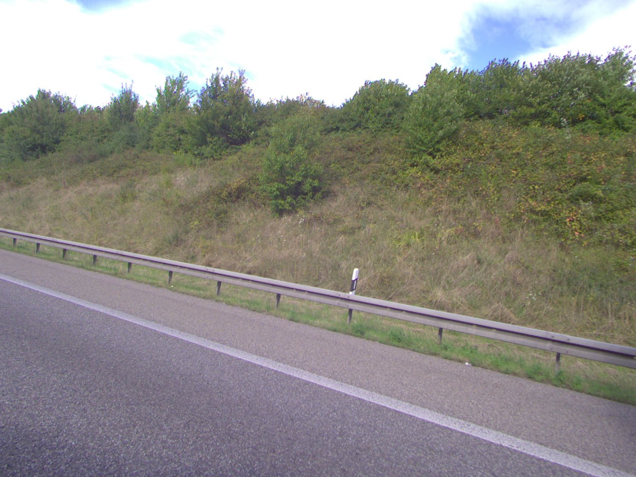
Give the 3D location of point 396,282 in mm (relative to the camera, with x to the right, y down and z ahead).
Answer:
(2421, 1305, 12445)

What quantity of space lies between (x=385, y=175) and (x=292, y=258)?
7.13 meters

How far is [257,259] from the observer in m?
15.4

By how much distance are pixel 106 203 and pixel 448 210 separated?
17525mm

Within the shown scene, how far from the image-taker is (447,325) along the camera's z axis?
763 centimetres

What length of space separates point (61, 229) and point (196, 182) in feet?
26.8

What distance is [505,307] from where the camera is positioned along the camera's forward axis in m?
10.6

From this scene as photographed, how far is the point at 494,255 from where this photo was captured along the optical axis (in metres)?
13.2

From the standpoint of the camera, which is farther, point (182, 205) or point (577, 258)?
point (182, 205)

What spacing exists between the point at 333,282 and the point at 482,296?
14.6 feet

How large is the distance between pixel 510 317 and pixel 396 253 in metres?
4.62

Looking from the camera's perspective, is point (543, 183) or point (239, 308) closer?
point (239, 308)

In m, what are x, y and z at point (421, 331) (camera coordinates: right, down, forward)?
(2.66, 2.30, 10.38)

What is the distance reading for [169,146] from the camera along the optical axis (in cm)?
3414

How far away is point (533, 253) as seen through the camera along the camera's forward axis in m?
12.7

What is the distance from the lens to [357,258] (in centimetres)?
1456

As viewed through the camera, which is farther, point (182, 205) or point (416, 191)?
point (182, 205)

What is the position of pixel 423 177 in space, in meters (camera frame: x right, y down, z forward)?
(4.75, -2.63, 18.44)

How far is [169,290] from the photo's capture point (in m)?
10.9

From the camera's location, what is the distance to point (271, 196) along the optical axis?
21.0 metres

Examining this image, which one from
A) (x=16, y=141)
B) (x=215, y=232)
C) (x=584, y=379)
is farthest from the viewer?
(x=16, y=141)

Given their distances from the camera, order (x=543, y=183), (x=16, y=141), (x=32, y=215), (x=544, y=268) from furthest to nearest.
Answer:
(x=16, y=141), (x=32, y=215), (x=543, y=183), (x=544, y=268)

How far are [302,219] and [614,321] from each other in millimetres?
10831
